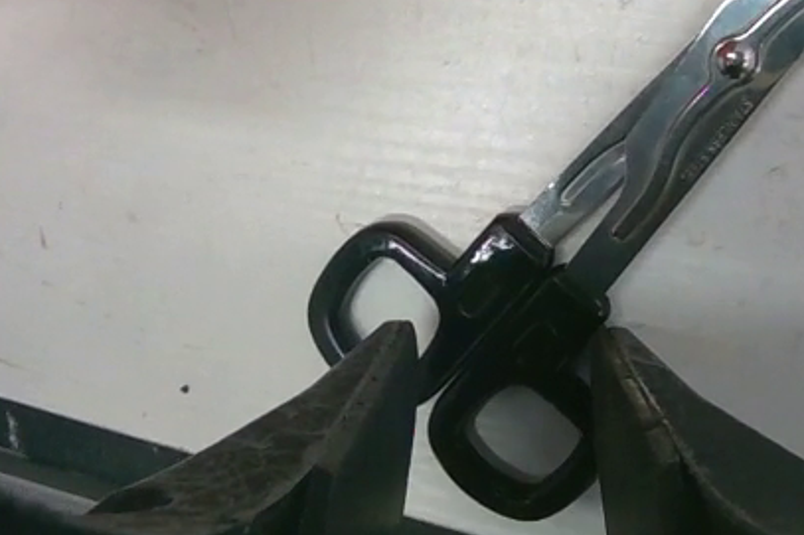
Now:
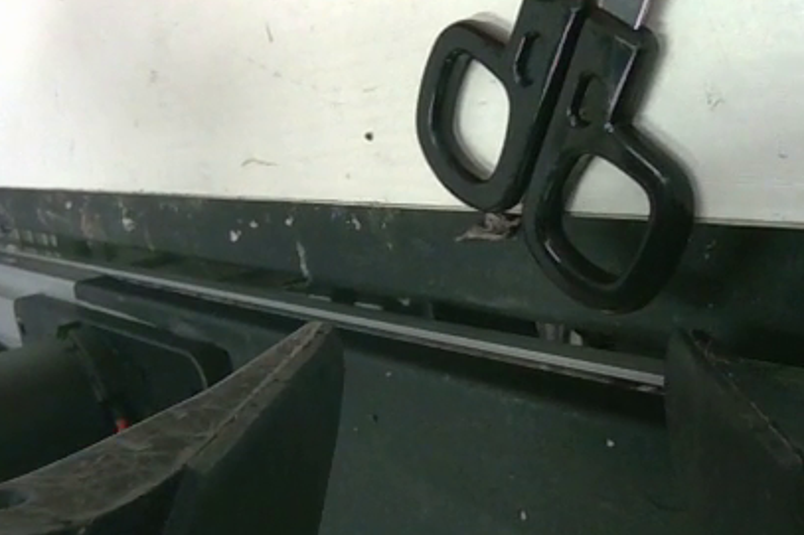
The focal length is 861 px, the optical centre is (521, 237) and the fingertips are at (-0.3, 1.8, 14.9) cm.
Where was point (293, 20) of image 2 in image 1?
[87, 242]
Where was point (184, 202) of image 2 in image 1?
out of view
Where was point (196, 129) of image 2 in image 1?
out of view
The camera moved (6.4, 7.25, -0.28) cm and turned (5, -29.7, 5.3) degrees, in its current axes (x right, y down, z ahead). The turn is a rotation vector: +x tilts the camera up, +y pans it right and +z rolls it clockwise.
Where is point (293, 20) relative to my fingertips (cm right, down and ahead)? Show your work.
Match in image 1: (87, 242)
Lens distortion: small
Without the rotation = (87, 242) rotated by (-5, 29.7, -5.3) degrees = (569, 331)
Parallax in y = 331 − 20 = 311 px
Pixels from centre = 331 − 237 = 94 px
Depth = (focal length × move down − pixels from centre × move ahead) / parallax = (861 × 7.25 − 94 × (-0.28)) / 311 = (6242.25 − (-26.32)) / 311 = 6268.57 / 311 = 20.2 cm
Right of the camera = (x − centre x) × depth / focal length = (293 − 521) × 20.2 / 861 = -5.3 cm
Down from the camera = (y − centre y) × depth / focal length = (20 − 237) × 20.2 / 861 = -5.1 cm
Offset = (right, down, depth) − fingertips = (-5.3, -5.1, 20.2) − (-0.3, 1.8, 14.9) = (-5.0, -6.9, 5.3) cm
Between the fingers? no
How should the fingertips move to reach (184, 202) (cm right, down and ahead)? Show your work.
Match in image 1: out of view, so can't triangulate
Estimated depth ≈ 30.1 cm
Right of the camera = (x − centre x) × depth / focal length = (184 − 521) × 30.1 / 861 = -11.8 cm
Down from the camera = (y − centre y) × depth / focal length = (202 − 237) × 30.1 / 861 = -1.2 cm
Offset = (right, down, depth) − fingertips = (-11.8, -1.2, 30.1) − (-0.3, 1.8, 14.9) = (-11.5, -3.0, 15.2) cm
Between the fingers? no
